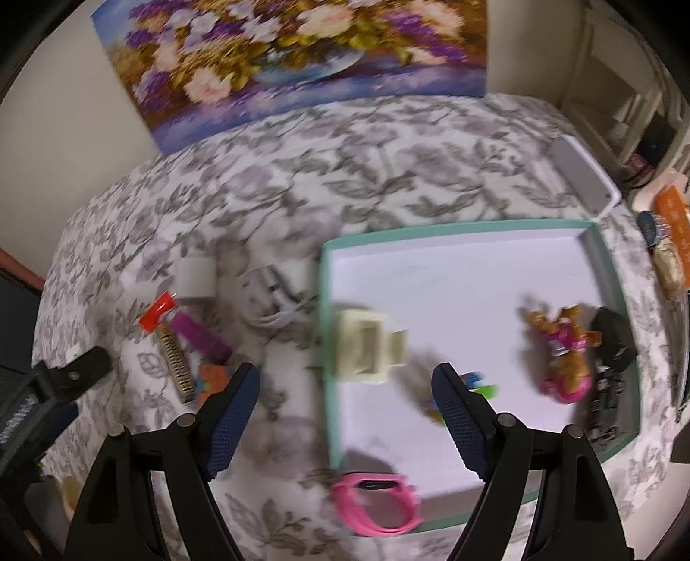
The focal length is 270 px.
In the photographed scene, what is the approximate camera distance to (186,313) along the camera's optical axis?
9.49 inches

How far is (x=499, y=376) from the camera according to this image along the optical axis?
176 mm

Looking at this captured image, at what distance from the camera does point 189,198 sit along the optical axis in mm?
301

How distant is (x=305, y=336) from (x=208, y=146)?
36.1 cm

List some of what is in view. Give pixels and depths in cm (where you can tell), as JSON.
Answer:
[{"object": "pink band", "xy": [375, 503]}, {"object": "flower painting", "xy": [302, 56]}, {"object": "cream block", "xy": [367, 350], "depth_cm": 17.8}, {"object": "teal-rimmed tray", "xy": [328, 345], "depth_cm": 18.0}, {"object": "black charger", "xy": [613, 332]}, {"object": "orange book", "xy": [671, 216]}]

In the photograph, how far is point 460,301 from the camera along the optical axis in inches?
7.95

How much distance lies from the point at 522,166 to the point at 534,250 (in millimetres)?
126

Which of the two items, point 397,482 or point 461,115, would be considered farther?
point 461,115

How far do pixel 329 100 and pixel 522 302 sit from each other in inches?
14.90

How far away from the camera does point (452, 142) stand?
266mm

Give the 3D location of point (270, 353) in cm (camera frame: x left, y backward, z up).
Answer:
(6.2, -21.4, -4.8)

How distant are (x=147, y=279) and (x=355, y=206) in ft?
0.880

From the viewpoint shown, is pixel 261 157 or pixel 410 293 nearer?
pixel 410 293

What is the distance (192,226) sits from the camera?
0.275 meters

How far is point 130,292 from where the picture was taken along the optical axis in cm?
26.7

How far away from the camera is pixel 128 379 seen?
0.742 feet

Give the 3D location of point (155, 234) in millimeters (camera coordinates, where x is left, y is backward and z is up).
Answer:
(261, -293, 86)

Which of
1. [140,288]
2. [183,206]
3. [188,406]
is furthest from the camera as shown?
[183,206]
